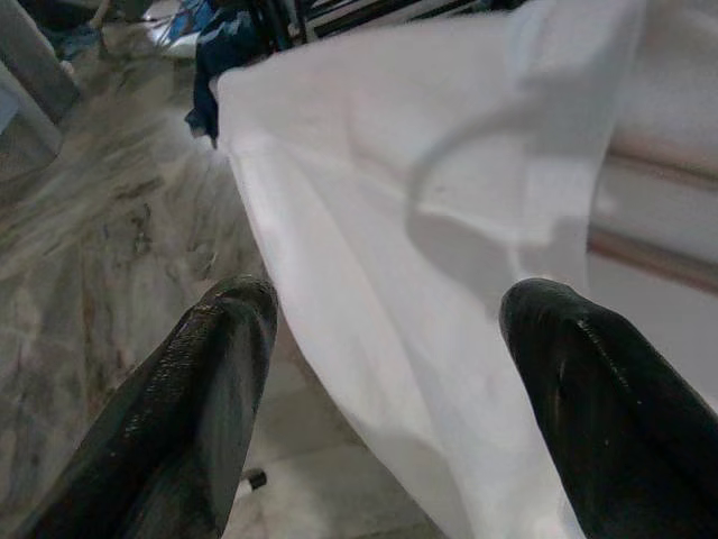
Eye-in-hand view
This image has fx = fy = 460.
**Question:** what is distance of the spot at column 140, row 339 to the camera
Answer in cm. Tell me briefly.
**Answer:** The camera is 106.4 cm from the spot at column 140, row 339.

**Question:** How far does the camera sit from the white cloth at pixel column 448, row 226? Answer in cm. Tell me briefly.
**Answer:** Its depth is about 21.7 cm.

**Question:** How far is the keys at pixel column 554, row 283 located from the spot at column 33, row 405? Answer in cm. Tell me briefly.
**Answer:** I can't find the keys in this picture.

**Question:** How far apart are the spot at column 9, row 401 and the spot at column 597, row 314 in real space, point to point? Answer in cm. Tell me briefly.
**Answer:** approx 133.9 cm

